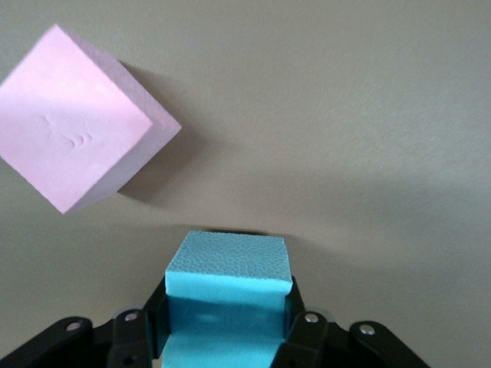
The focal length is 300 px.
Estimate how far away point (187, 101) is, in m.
0.189
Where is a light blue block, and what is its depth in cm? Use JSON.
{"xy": [229, 280], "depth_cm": 13.6}
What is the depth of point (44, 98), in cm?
13.1
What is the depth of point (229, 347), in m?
0.141
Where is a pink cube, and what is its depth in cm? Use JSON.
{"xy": [82, 126], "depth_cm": 13.3}
